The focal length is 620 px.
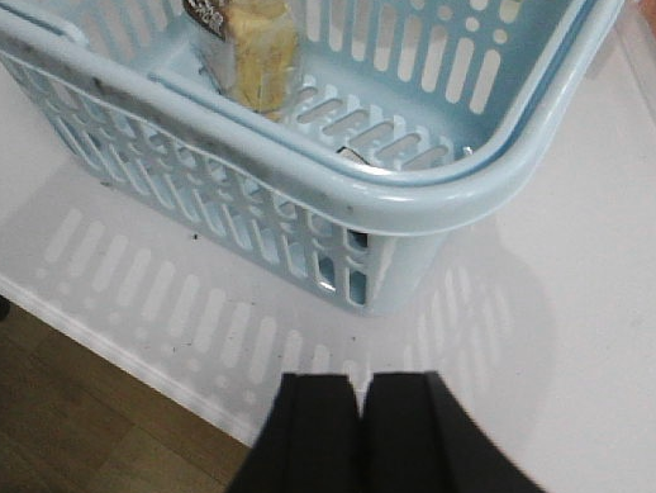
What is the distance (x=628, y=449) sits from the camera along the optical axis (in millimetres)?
350

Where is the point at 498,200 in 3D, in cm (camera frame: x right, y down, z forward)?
(6.2, -1.7, 22.4)

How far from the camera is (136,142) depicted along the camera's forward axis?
0.337m

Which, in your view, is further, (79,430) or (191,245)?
(79,430)

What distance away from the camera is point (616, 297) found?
396 mm

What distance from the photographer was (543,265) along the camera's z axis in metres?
0.408

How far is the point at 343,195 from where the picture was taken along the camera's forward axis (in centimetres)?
21.3

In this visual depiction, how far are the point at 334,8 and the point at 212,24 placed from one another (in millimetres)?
88

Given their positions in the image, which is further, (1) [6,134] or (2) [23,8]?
(1) [6,134]

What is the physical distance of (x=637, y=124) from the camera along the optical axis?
46.5 cm

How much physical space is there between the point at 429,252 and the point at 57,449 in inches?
41.38

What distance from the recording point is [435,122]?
1.485 ft

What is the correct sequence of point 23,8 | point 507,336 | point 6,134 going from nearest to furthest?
1. point 23,8
2. point 507,336
3. point 6,134

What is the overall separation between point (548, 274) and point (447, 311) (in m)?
0.074

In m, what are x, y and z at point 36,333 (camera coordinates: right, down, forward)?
(-0.565, 0.169, 1.237)

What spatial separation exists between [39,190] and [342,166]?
298mm

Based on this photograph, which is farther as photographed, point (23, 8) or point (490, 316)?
point (490, 316)

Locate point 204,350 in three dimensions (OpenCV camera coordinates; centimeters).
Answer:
(-7.4, 6.3, 37.9)

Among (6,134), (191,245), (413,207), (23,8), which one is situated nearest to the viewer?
(413,207)

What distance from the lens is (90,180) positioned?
1.442 ft

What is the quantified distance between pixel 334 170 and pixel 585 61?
115 millimetres

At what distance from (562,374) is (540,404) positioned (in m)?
0.025

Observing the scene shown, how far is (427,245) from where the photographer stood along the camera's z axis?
0.289 meters
